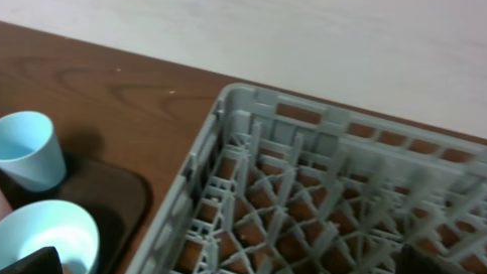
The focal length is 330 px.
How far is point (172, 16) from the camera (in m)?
0.539
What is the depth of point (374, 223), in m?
0.379
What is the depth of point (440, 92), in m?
0.497
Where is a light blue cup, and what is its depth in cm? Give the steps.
Pixel: (17, 142)
Opposite edges: (9, 115), (33, 190)
Size in pixels = sqrt((33 - 9)**2 + (190 - 115)**2) = 79 px
Real size ~ 9.6 cm
Distance from the camera = focal length * real size / size in pixels = 330 * 9.6 / 79 = 40.1 cm
